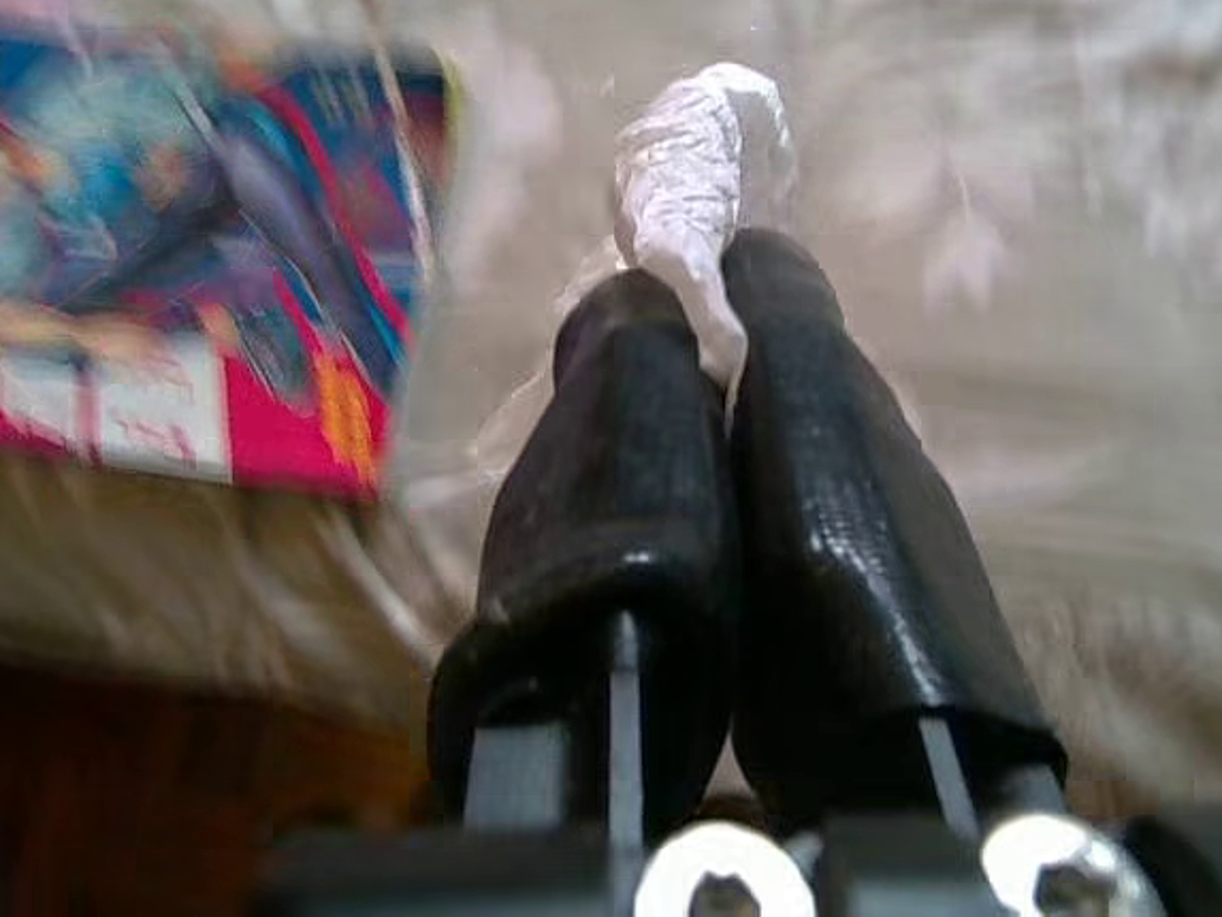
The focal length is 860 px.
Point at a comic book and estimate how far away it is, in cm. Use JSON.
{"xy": [220, 207], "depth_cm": 29.3}
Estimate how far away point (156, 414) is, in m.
0.280
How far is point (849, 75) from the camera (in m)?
0.312
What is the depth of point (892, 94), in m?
0.310
